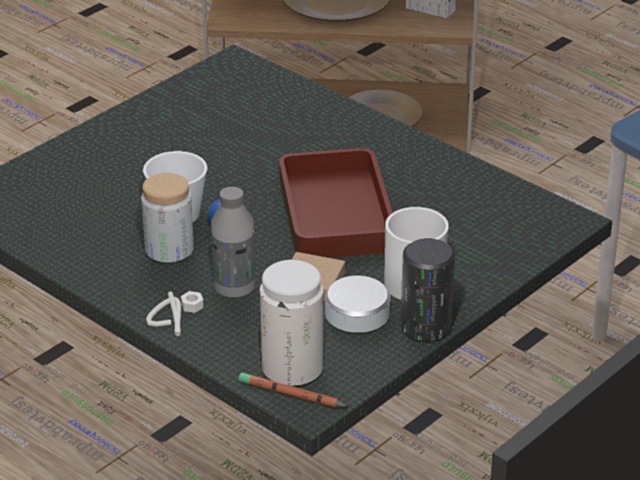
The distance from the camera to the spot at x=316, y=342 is 7.4 ft.
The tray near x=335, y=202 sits 8.6 ft from the camera.
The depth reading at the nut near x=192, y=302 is 7.9 ft.
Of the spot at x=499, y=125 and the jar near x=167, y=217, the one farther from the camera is the spot at x=499, y=125.
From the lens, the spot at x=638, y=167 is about 13.0 ft away.
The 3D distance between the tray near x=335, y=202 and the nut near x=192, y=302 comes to 1.0 ft.
